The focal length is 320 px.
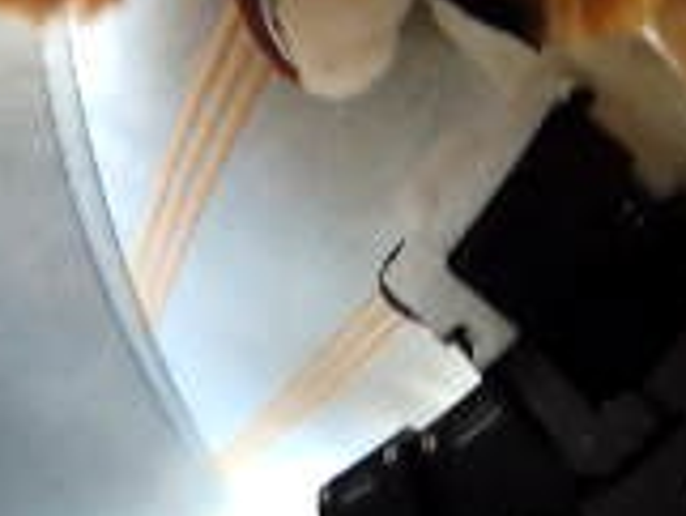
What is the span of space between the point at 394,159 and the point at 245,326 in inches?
2.47

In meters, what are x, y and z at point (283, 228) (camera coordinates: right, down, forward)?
(-0.014, -0.007, 0.075)

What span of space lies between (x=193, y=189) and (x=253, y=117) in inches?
0.95

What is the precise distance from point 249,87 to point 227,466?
173 mm

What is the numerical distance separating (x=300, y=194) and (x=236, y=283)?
3.2cm

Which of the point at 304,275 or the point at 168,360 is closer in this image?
the point at 304,275

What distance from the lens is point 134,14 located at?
51 mm

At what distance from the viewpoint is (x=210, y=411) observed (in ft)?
0.390

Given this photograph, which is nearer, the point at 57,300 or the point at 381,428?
the point at 57,300

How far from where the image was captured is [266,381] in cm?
10.4

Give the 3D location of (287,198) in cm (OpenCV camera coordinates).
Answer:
(-1.2, -1.3, 7.1)

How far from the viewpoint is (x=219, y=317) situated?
9.2 centimetres

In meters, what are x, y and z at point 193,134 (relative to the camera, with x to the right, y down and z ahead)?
(-0.033, -0.028, 0.065)

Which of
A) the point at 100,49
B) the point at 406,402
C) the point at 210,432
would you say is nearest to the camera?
the point at 100,49

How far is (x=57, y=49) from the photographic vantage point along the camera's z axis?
5.2cm

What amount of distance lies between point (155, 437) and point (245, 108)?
126 millimetres

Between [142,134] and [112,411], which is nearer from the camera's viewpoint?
[142,134]

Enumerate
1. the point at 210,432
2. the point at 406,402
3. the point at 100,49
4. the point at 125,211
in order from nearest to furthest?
the point at 100,49
the point at 125,211
the point at 406,402
the point at 210,432

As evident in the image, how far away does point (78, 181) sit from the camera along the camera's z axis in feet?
0.228

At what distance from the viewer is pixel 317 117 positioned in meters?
0.061

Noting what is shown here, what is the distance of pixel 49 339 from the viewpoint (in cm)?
6.3

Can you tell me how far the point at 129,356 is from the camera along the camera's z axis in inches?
3.76

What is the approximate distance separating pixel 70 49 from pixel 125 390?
10.7 centimetres
